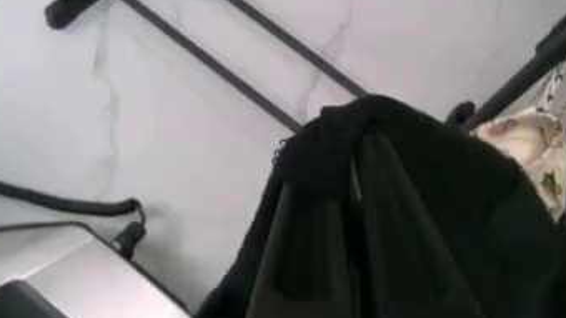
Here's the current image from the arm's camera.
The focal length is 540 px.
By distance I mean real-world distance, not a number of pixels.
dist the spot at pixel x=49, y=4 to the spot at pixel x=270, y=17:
16.6 inches.
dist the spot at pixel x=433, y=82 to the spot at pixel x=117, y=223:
26.5 inches.
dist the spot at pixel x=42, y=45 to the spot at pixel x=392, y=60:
26.7 inches.
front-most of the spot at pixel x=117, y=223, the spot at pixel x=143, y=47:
The spot at pixel x=117, y=223.
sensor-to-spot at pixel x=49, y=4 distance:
39.4 inches.
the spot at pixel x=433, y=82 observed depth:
43.5 inches.
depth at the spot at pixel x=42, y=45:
39.4 inches.
